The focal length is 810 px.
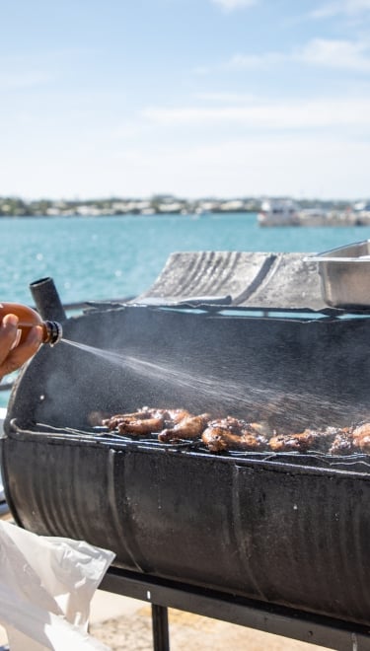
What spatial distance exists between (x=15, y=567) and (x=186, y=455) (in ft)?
2.26

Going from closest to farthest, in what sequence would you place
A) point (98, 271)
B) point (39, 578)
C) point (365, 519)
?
point (365, 519)
point (39, 578)
point (98, 271)

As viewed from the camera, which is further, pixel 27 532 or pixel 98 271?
pixel 98 271

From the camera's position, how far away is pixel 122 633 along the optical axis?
3.67 metres

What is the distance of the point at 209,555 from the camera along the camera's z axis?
2664 mm

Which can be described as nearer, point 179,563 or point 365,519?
point 365,519

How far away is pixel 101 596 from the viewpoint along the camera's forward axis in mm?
4059

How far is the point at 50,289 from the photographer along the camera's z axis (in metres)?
3.48

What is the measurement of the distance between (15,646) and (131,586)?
53 centimetres

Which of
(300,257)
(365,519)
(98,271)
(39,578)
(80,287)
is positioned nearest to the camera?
(365,519)

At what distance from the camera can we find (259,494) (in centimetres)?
247

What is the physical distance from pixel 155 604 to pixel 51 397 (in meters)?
0.98

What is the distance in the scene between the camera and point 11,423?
3133mm

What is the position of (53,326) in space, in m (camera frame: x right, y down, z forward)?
(-0.39, 0.00, 2.44)

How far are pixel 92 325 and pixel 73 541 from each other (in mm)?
1214

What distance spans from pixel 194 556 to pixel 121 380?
3.47 feet

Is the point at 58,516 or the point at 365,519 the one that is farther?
the point at 58,516

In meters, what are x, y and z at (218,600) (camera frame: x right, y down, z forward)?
(0.11, 0.91, 2.70)

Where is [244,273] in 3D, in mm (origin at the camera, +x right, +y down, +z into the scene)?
(313, -274, 4289)

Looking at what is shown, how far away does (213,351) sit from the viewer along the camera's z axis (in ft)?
11.8

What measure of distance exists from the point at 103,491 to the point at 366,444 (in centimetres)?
93

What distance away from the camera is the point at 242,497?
2512 millimetres

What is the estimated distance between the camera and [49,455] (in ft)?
9.74
